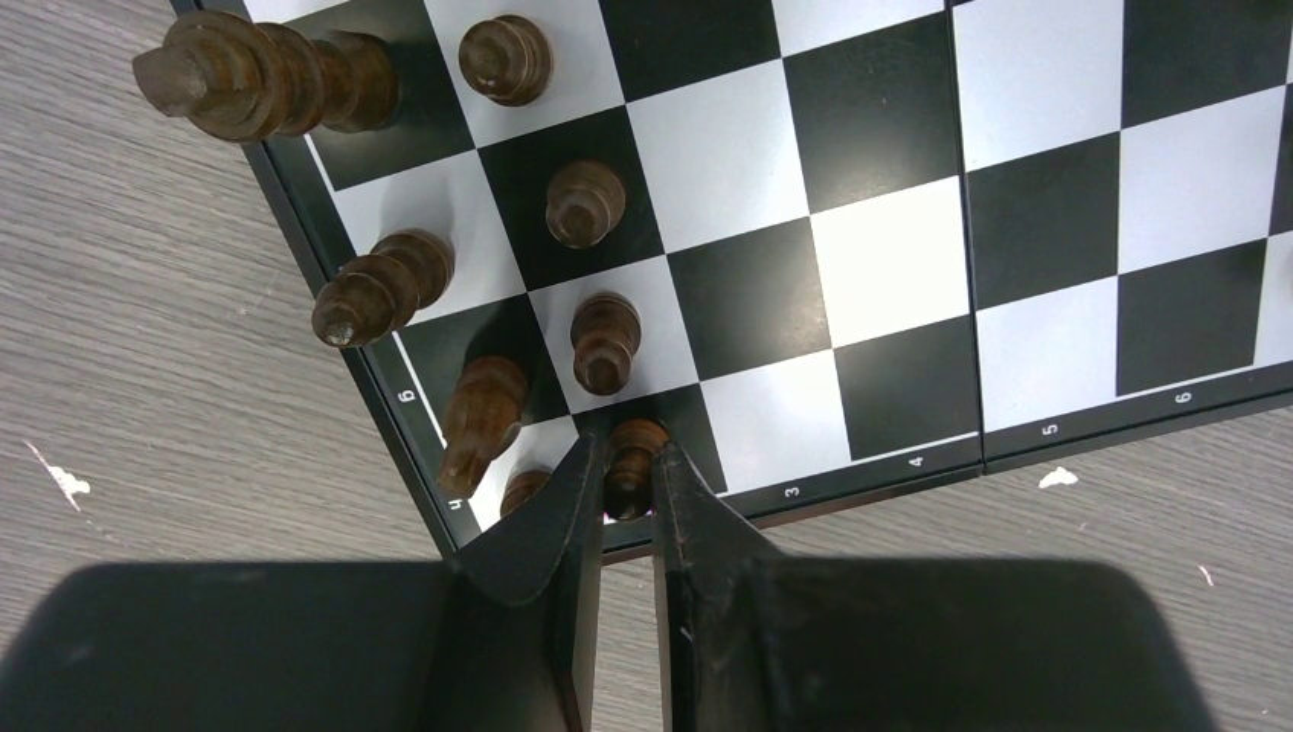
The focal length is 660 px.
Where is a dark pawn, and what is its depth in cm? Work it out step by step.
Position in the image: (392, 281)
Endpoints: (358, 256), (405, 323)
Size in pixels = sqrt((405 - 358)^2 + (323 - 256)^2) = 82 px
Physical size: about 1.5 cm
Distance from the camera = focal length * physical size / size in pixels = 660 * 1.5 / 82 = 12.1 cm
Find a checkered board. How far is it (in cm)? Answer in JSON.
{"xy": [944, 255], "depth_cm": 14.3}
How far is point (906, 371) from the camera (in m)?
0.15
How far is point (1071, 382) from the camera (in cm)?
15.6
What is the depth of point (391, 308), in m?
0.11
